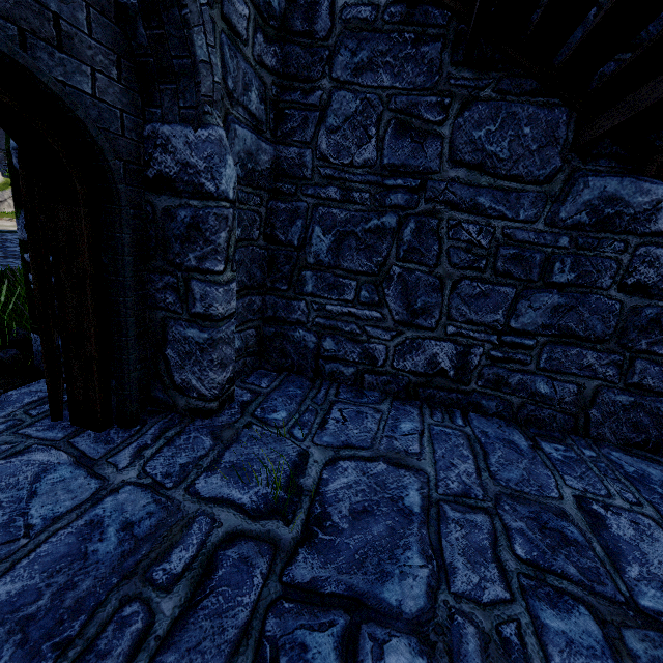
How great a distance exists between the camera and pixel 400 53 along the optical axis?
370cm

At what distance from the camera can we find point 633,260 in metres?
3.70

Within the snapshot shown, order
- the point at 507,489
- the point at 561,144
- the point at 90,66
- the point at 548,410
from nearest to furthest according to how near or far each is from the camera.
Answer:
the point at 90,66
the point at 507,489
the point at 561,144
the point at 548,410

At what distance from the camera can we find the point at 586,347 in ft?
13.2

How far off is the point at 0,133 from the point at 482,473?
71987 millimetres

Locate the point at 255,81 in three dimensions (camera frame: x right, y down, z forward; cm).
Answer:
(-83, -273, 362)

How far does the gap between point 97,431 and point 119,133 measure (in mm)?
2672

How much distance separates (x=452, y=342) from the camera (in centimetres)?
437

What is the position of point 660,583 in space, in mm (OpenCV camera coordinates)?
(2384, 1828, 2402)

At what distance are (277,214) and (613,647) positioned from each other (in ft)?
15.8

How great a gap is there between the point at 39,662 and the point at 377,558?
1856 mm

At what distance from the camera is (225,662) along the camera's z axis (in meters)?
1.66

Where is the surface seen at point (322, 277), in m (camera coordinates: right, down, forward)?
(-0.12, -0.75, 4.55)

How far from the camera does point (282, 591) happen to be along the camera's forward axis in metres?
2.02

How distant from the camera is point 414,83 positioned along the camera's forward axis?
374cm

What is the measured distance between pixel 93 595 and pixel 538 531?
3.15m

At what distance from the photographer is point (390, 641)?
184cm

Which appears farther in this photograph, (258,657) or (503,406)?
(503,406)

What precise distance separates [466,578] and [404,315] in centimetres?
288

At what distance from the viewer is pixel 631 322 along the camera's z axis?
12.6ft

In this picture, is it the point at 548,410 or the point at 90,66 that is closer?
the point at 90,66

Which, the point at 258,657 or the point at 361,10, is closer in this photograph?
the point at 258,657

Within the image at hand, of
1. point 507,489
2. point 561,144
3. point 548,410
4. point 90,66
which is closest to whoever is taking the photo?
point 90,66
